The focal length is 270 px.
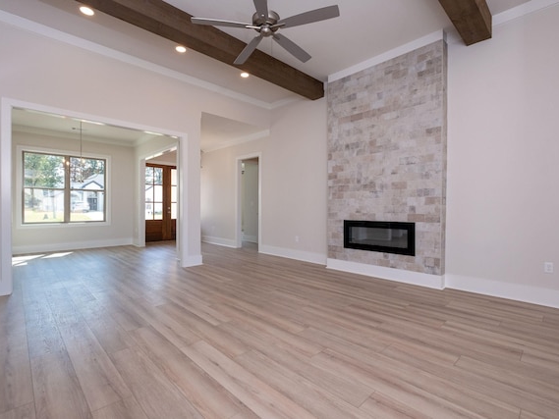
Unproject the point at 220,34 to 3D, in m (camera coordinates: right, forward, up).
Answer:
(-0.79, 3.59, 2.33)

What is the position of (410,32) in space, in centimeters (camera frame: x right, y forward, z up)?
(177, 375, 241)

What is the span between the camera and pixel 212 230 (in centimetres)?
800

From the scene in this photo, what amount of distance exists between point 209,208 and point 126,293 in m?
4.84

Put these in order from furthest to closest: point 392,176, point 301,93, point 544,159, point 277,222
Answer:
1. point 277,222
2. point 301,93
3. point 392,176
4. point 544,159

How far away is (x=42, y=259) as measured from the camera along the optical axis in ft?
17.9

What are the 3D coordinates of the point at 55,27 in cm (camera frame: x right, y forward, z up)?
(-294, 347, 238)

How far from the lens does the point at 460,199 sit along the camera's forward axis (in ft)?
12.2

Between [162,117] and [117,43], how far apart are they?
1143mm

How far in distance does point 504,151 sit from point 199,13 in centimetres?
412

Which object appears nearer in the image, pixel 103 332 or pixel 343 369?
pixel 343 369

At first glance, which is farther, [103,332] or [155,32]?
[155,32]

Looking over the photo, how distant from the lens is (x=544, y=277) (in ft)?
10.4

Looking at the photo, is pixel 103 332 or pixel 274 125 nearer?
pixel 103 332

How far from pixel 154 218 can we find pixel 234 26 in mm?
6972

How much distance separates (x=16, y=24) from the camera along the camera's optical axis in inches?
128

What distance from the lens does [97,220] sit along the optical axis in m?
7.33

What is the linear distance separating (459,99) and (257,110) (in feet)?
12.4

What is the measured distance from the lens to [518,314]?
290 centimetres

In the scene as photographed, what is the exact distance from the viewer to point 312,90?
5.07 metres

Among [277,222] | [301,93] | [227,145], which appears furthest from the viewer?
[227,145]

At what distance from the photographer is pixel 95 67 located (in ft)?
12.7

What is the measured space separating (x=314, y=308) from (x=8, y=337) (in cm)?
279
